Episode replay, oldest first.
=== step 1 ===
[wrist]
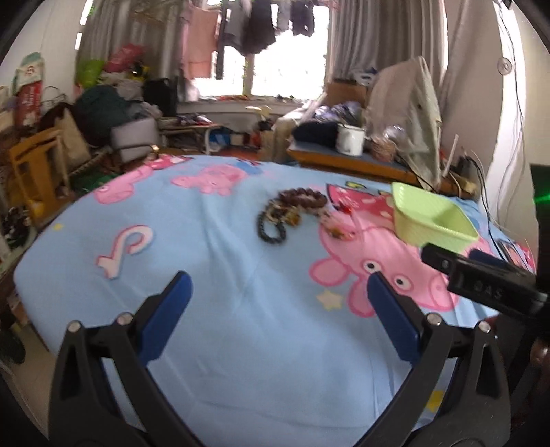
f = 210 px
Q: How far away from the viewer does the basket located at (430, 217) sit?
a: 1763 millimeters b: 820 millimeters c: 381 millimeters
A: c
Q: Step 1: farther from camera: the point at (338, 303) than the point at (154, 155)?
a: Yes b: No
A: b
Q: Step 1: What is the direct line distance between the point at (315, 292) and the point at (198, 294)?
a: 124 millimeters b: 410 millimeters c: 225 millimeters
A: a
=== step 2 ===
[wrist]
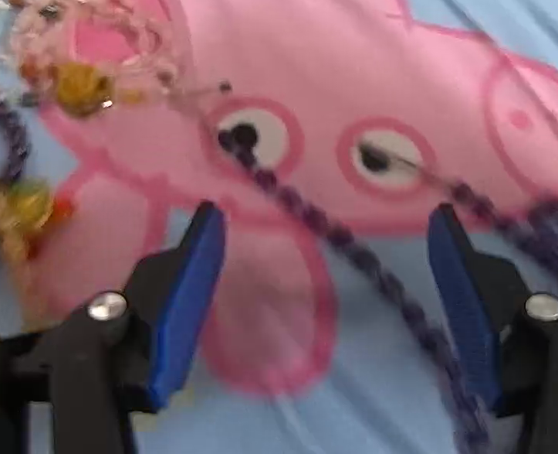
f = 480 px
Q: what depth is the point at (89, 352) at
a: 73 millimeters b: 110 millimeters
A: a
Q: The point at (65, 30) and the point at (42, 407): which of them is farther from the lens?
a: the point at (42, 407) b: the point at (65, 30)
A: b
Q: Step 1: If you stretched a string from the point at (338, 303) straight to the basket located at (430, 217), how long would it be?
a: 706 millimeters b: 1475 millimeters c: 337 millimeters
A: c
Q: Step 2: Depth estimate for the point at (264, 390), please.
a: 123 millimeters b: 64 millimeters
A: a
